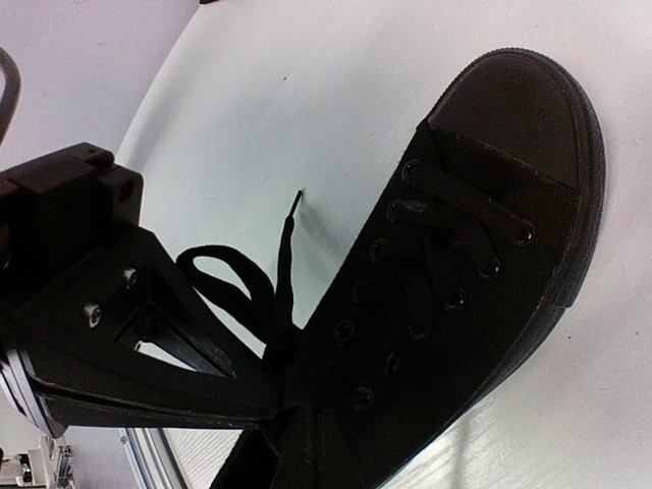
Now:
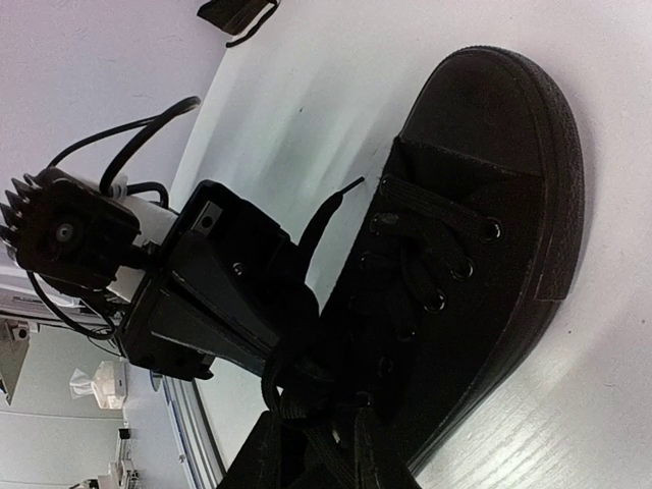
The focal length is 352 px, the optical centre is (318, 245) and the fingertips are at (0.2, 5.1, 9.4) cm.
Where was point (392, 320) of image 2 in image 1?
[408, 315]
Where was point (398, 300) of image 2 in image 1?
[418, 294]
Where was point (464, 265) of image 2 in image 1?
[491, 264]
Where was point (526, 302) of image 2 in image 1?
[545, 307]
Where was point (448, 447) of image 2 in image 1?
[437, 447]
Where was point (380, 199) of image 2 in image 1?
[401, 184]
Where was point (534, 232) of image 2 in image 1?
[563, 241]
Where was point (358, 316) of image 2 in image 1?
[365, 308]
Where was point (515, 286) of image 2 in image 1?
[538, 291]
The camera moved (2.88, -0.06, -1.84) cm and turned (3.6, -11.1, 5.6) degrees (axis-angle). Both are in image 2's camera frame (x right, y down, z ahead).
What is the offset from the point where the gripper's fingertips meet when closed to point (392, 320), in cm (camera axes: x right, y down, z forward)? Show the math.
Match in image 1: (408, 315)
Lens distortion: small
With the camera's turn undone = (408, 315) rotated by (-3.6, 11.1, -5.6) degrees = (496, 331)
Parallax in x = 496 - 392 = 104 px
Pixels from centre = 496 - 318 = 178 px
Depth = (focal length × move right - pixels from centre × move ahead) / parallax = (352 × 2.88 - 178 × (-1.84)) / 104 = (1013.76 - (-327.52)) / 104 = 1341.28 / 104 = 12.9 cm
Right of the camera = (x - centre x) × depth / focal length = (392 - 318) × 12.9 / 352 = 2.7 cm
Down from the camera = (y - centre y) × depth / focal length = (320 - 245) × 12.9 / 352 = 2.7 cm
Offset = (right, down, depth) - fingertips = (2.7, 2.7, 12.9) - (0.2, 5.1, 9.4) = (2.5, -2.4, 3.5) cm
Between the fingers? no
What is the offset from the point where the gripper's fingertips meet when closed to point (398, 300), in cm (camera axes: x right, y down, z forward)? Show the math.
Match in image 1: (418, 294)
Lens distortion: small
With the camera's turn undone = (418, 294) rotated by (-3.6, 11.1, -5.6) degrees = (505, 307)
Parallax in x = 505 - 398 = 107 px
Pixels from centre = 505 - 318 = 187 px
Depth = (focal length × move right - pixels from centre × move ahead) / parallax = (352 × 2.88 - 187 × (-1.84)) / 107 = (1013.76 - (-344.08)) / 107 = 1357.84 / 107 = 12.7 cm
Right of the camera = (x - centre x) × depth / focal length = (398 - 318) × 12.7 / 352 = 2.9 cm
Down from the camera = (y - centre y) × depth / focal length = (300 - 245) × 12.7 / 352 = 2.0 cm
Offset = (right, down, depth) - fingertips = (2.9, 2.0, 12.7) - (0.2, 5.1, 9.4) = (2.7, -3.1, 3.3) cm
Between the fingers? no
